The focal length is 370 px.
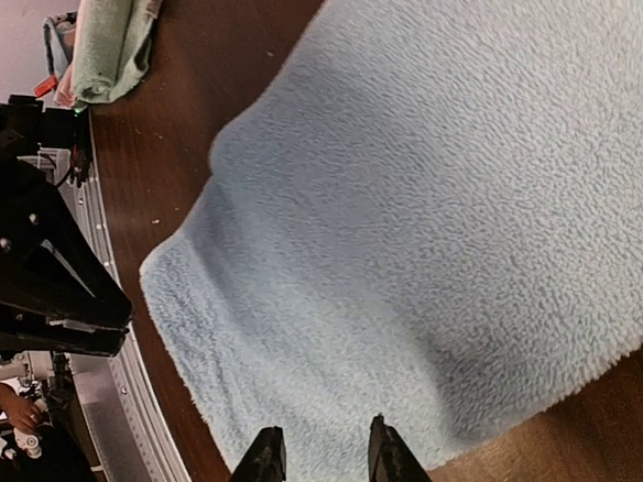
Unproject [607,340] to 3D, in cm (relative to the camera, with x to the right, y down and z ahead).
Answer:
(7.2, 2.5, 7.3)

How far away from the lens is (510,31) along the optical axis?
8.5 cm

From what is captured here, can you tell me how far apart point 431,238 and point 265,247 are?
0.076m

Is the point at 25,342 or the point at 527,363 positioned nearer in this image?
the point at 527,363

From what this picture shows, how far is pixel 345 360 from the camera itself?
13.3 cm

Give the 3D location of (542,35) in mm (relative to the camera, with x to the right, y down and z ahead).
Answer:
(60, -56, 79)

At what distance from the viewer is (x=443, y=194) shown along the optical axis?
0.106 metres

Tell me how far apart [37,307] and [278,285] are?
0.102 meters

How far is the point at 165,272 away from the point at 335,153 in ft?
0.446

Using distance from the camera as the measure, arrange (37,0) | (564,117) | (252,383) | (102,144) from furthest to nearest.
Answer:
(37,0) → (102,144) → (252,383) → (564,117)

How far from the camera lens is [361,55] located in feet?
0.394

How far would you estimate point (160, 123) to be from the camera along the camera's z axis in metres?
0.268

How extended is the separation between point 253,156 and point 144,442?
0.353 metres

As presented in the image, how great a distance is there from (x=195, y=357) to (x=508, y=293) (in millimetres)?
168

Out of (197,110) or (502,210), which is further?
(197,110)

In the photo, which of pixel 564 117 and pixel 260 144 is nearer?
pixel 564 117

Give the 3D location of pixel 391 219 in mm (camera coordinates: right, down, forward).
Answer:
(22, -7, 119)

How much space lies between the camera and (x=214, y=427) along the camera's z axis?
18.6 centimetres

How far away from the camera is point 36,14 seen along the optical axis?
443mm

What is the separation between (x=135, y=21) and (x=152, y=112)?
127mm

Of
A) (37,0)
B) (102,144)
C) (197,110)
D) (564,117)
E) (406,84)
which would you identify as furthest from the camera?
(37,0)

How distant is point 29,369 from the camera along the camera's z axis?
0.799 metres

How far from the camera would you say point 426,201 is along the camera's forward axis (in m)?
0.110
